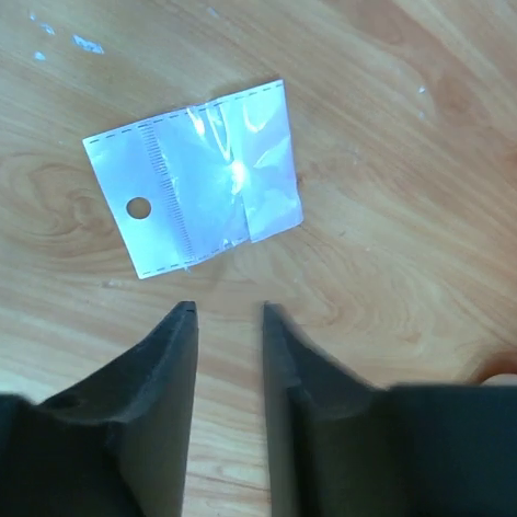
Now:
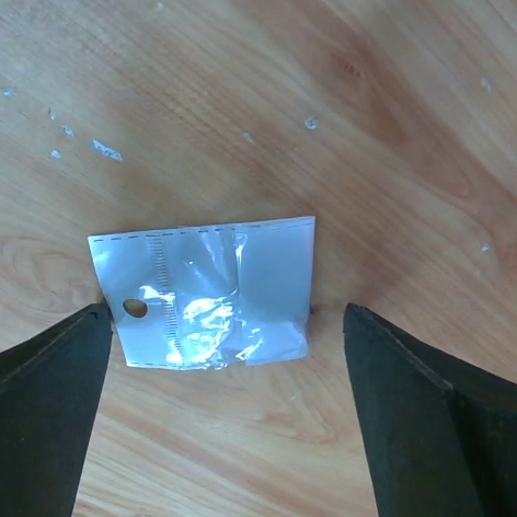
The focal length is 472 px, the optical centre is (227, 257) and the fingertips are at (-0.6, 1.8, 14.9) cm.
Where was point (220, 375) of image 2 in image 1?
[227, 268]
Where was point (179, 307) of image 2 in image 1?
[182, 198]
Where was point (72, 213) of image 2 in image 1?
[63, 117]
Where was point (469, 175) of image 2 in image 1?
[396, 22]
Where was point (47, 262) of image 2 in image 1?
[45, 177]
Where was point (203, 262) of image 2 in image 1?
[196, 144]
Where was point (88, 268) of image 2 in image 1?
[86, 177]
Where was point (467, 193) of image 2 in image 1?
[397, 39]
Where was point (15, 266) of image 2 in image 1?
[13, 189]
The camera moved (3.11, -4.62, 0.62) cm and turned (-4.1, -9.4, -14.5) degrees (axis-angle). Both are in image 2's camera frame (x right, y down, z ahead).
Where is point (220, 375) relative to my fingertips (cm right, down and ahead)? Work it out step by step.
In image 1: (227, 268)
Lens distortion: small
Corrected for the turn = (227, 268) rotated by (4.1, 9.4, 14.5) degrees = (306, 244)
Parallax in y = 244 - 375 = -131 px
Pixels from centre = 244 - 257 = -13 px
Depth = (focal length * move down - pixels from centre * move ahead) / parallax = (472 * (-4.62) - (-13) * 0.62) / (-131) = (-2180.64 - (-8.06)) / (-131) = -2172.58 / (-131) = 16.6 cm
Right of the camera = (x - centre x) * depth / focal length = (220 - 227) * 16.6 / 472 = -0.2 cm
Down from the camera = (y - centre y) * depth / focal length = (375 - 257) * 16.6 / 472 = 4.2 cm
Offset = (right, down, depth) - fingertips = (-0.2, 4.2, 16.6) - (-0.6, 1.8, 14.9) = (0.4, 2.4, 1.7) cm
Would closing now pinch that exact spot? no
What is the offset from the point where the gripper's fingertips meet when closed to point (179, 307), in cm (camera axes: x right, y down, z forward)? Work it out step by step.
In image 1: (182, 198)
Lens distortion: small
Corrected for the turn = (182, 198) rotated by (4.1, 9.4, 14.5) degrees = (279, 164)
Parallax in y = 164 - 307 = -143 px
Pixels from centre = 164 - 257 = -93 px
Depth = (focal length * move down - pixels from centre * move ahead) / parallax = (472 * (-4.62) - (-93) * 0.62) / (-143) = (-2180.64 - (-57.66)) / (-143) = -2122.98 / (-143) = 14.8 cm
Right of the camera = (x - centre x) * depth / focal length = (179 - 227) * 14.8 / 472 = -1.5 cm
Down from the camera = (y - centre y) * depth / focal length = (307 - 257) * 14.8 / 472 = 1.6 cm
Offset = (right, down, depth) - fingertips = (-1.5, 1.6, 14.8) - (-0.6, 1.8, 14.9) = (-0.9, -0.2, -0.1) cm
Would closing now pinch that exact spot? yes
